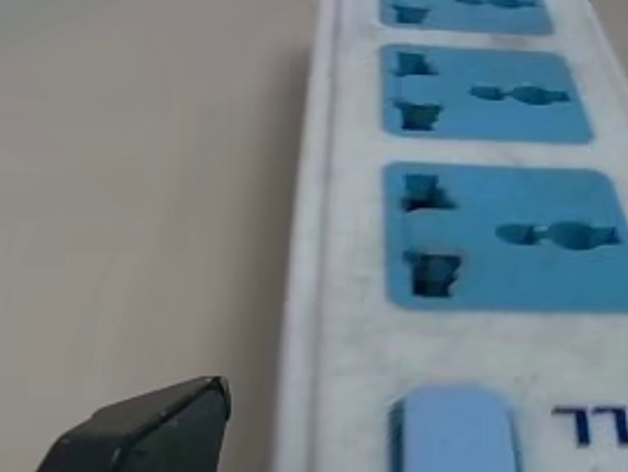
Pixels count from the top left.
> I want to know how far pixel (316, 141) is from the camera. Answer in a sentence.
Pixel (316, 141) sits about 14.3 cm away.
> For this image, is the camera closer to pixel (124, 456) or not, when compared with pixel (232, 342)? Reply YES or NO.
YES.
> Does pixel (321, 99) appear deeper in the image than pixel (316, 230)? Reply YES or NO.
YES.
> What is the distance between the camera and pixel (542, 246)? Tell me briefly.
Maybe 11.8 cm.
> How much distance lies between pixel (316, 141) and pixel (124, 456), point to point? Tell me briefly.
Best guess: 7.4 cm.
